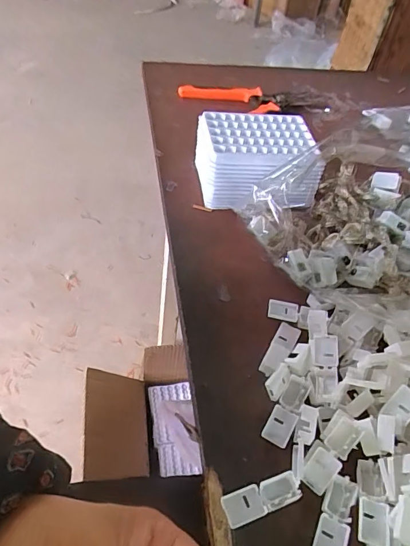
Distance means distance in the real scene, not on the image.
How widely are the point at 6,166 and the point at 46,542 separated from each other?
1.758m

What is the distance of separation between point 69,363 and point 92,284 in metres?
0.286

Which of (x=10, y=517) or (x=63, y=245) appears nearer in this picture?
(x=10, y=517)

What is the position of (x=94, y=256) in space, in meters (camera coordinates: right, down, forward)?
(-0.362, -0.053, 1.384)

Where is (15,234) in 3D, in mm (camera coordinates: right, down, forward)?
(-627, -128, 1404)

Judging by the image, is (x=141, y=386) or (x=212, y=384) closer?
(x=212, y=384)

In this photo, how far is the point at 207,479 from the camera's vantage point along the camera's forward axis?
30.0 centimetres

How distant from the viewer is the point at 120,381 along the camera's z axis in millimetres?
885

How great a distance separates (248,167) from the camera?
0.448 m

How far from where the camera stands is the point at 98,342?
1.179 metres

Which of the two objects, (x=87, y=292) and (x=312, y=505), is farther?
(x=87, y=292)

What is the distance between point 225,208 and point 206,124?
0.325 feet

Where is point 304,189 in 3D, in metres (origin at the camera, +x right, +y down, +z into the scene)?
(0.109, -0.091, 0.466)

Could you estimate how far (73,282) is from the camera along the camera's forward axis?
4.253 ft

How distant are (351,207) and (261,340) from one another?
0.546 feet

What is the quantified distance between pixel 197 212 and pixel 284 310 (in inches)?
6.24

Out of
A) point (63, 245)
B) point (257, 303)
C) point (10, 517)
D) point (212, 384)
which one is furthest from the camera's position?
point (63, 245)

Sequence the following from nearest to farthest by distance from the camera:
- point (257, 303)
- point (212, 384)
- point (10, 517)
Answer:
point (10, 517), point (212, 384), point (257, 303)

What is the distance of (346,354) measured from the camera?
1.218ft

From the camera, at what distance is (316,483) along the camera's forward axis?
0.980 feet

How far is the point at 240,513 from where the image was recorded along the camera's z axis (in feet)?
0.919

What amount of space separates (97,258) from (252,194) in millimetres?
992

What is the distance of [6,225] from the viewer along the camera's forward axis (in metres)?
1.434
